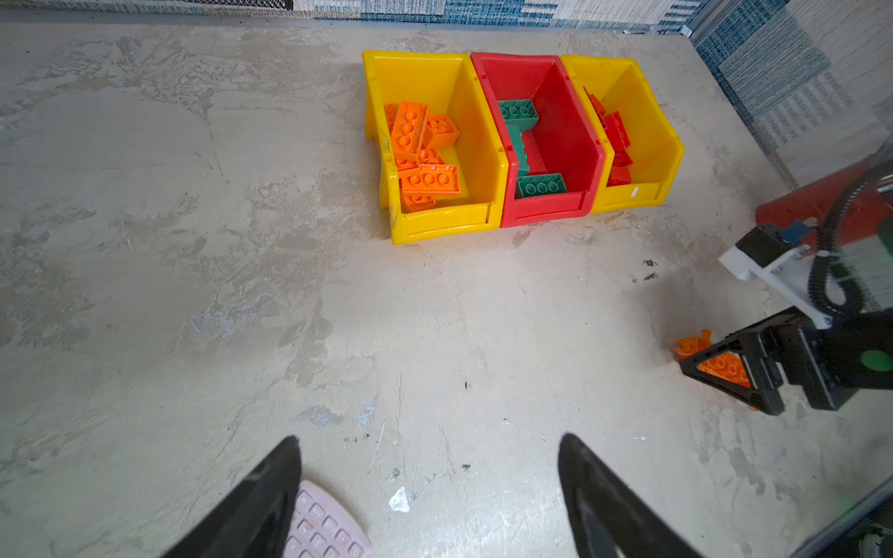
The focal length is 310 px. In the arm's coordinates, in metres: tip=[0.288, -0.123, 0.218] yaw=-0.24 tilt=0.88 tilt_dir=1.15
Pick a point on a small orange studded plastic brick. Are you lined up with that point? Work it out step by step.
Small orange studded plastic brick: pixel (410, 113)
Going straight down, the gripper lands at: (378, 423)
Error right in the image: about 0.015 m
Error up in the image: about 0.282 m
Image right, in the arm's axes = (cos(yaw), sin(yaw)) = (cos(-0.24), sin(-0.24)) = (0.971, -0.238)
Image up, in the arm's axes = (-sin(yaw), cos(yaw)) = (0.238, 0.971)
Move = error right * image right + error up * image up = 0.015 * (0.971, -0.238) + 0.282 * (0.238, 0.971) = (0.082, 0.270) m
New position = tip + move = (0.288, -0.123) + (0.082, 0.270) = (0.370, 0.147) m
Distance to move = sqrt(0.082^2 + 0.270^2) = 0.282 m
Lined up (within 0.02 m)? 0.282 >= 0.02, so no
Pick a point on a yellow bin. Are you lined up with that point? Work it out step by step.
Yellow bin: pixel (435, 80)
Going straight down, the gripper lands at: (378, 423)
Error right in the image: about 0.042 m
Error up in the image: about 0.332 m
Image right, in the arm's axes = (cos(yaw), sin(yaw)) = (cos(-0.24), sin(-0.24)) = (0.971, -0.238)
Image up, in the arm's axes = (-sin(yaw), cos(yaw)) = (0.238, 0.971)
Move = error right * image right + error up * image up = 0.042 * (0.971, -0.238) + 0.332 * (0.238, 0.971) = (0.120, 0.312) m
New position = tip + move = (0.288, -0.123) + (0.120, 0.312) = (0.408, 0.189) m
Distance to move = sqrt(0.120^2 + 0.312^2) = 0.334 m
Lined up (within 0.02 m)? 0.334 >= 0.02, so no
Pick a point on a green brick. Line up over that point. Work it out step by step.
Green brick: pixel (519, 113)
Going straight down, the gripper lands at: (378, 423)
Error right in the image: about 0.165 m
Error up in the image: about 0.348 m
Image right, in the arm's axes = (cos(yaw), sin(yaw)) = (cos(-0.24), sin(-0.24)) = (0.971, -0.238)
Image up, in the arm's axes = (-sin(yaw), cos(yaw)) = (0.238, 0.971)
Move = error right * image right + error up * image up = 0.165 * (0.971, -0.238) + 0.348 * (0.238, 0.971) = (0.243, 0.299) m
New position = tip + move = (0.288, -0.123) + (0.243, 0.299) = (0.531, 0.176) m
Distance to move = sqrt(0.243^2 + 0.299^2) = 0.385 m
Lined up before moving (within 0.02 m)? 0.385 >= 0.02, so no
